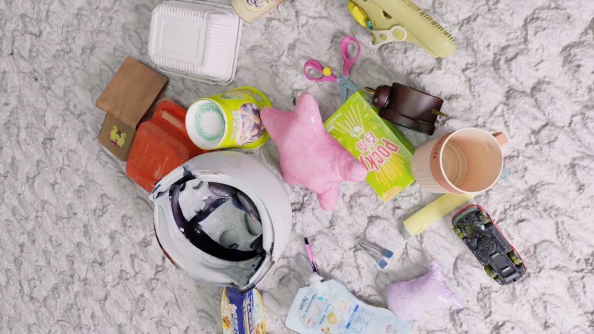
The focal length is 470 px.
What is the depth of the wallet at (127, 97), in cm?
88.7
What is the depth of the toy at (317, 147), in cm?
73.6
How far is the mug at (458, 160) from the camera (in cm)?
63.0
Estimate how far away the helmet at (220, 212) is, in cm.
77.5
